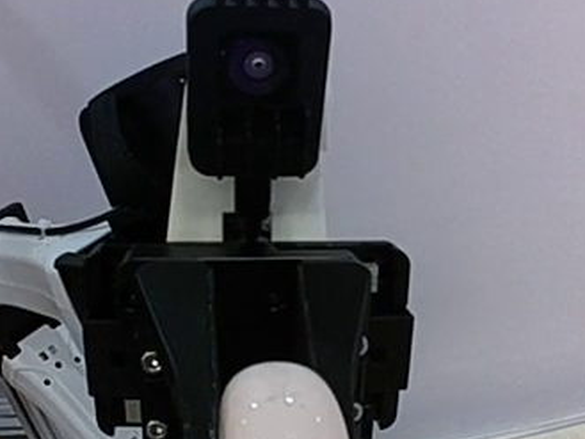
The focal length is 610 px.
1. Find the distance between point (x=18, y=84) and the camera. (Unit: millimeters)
541 mm
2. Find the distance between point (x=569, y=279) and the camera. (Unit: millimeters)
617 mm
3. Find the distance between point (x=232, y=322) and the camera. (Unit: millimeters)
169 mm
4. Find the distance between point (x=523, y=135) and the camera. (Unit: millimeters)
556 mm
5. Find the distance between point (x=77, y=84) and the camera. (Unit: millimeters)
541 mm
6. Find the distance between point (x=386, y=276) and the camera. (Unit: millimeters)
189 mm
